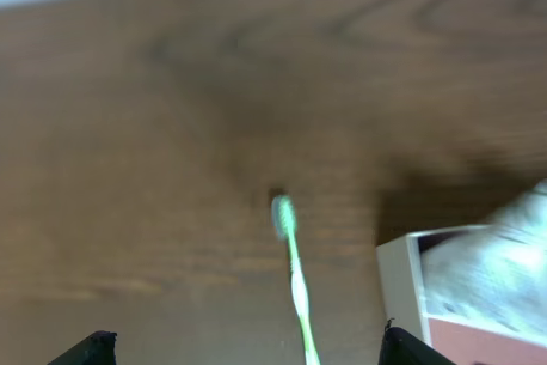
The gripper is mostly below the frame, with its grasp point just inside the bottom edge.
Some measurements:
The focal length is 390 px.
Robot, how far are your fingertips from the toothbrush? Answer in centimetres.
28.5 cm in a straight line.
